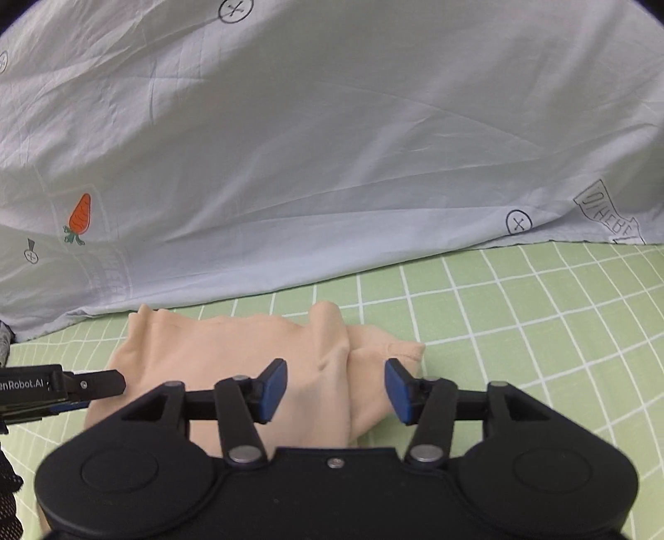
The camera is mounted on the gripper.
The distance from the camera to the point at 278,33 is 16 cm.
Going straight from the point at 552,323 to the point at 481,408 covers 15 cm.
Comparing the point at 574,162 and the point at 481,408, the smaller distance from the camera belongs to the point at 481,408.
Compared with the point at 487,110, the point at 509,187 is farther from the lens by 4 cm.
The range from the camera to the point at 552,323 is 19 cm.
